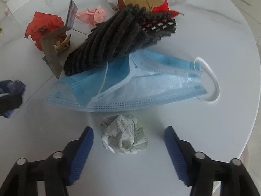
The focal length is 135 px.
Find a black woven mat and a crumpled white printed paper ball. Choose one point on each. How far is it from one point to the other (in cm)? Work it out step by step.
Black woven mat: at (115, 38), depth ≈ 8.7 cm
Crumpled white printed paper ball: at (124, 137), depth ≈ 10.2 cm
Offset across the image ≈ 7.2 cm
Depth offset = 10.2 − 8.7 = 1.5 cm
Total distance = √(offset across the image² + depth offset²) = √(7.2² + 1.5²) = 7.4 cm
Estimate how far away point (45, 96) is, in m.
0.155
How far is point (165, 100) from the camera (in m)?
0.131
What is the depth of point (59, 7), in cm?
27.4
